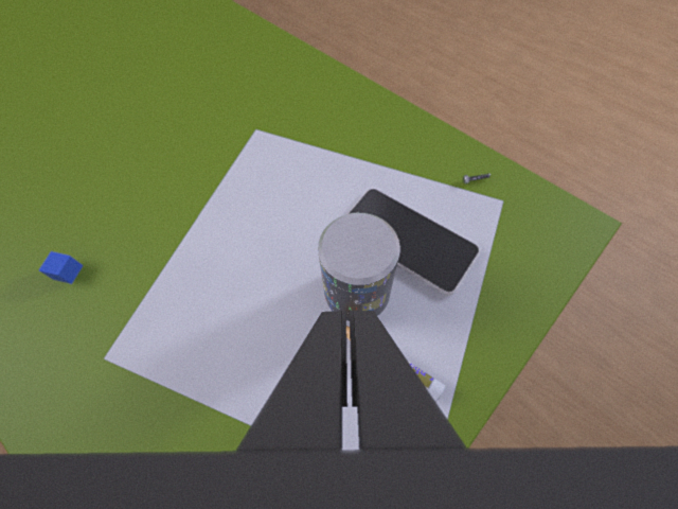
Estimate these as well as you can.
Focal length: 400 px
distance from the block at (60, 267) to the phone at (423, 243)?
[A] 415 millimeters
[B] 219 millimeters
A
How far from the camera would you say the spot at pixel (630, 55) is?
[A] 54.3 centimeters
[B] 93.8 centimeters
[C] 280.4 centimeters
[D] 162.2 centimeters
D
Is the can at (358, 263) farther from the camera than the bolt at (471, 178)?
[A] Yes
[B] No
B
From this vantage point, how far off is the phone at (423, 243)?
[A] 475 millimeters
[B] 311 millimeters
A
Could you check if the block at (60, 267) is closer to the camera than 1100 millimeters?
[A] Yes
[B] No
A
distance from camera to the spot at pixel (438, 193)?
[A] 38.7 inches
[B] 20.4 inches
B
